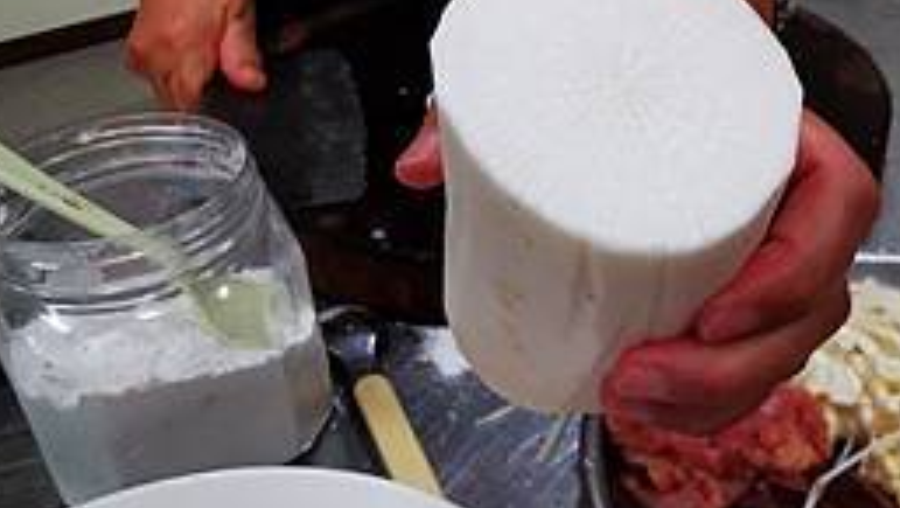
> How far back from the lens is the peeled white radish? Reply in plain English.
Relative to the camera, the peeled white radish sits at a depth of 31.1 cm.
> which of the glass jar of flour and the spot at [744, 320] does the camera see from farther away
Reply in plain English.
Comparing how far the glass jar of flour and the spot at [744, 320] are from the camera, the farther is the glass jar of flour.
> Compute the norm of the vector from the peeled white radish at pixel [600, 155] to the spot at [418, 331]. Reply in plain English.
Between the peeled white radish at pixel [600, 155] and the spot at [418, 331], the distance is 21.6 cm.
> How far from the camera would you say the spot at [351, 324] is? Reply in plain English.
From the look of it, the spot at [351, 324] is 49.6 cm from the camera.
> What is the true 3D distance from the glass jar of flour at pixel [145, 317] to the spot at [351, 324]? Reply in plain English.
The spot at [351, 324] lies at a distance from the glass jar of flour at pixel [145, 317] of about 10.1 cm.
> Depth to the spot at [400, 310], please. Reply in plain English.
Measured from the camera, the spot at [400, 310] is 49.5 cm away.
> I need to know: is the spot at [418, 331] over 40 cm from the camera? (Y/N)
Y.
